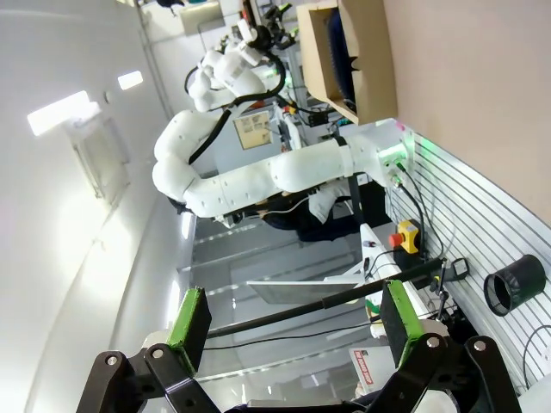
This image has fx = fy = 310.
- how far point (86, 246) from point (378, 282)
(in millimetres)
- 2312mm
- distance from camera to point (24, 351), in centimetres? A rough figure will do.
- 120cm
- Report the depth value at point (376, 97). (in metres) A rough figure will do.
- 0.53m
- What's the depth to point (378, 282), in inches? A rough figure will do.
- 24in
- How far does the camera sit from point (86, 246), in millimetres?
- 2163mm
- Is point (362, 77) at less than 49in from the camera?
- yep
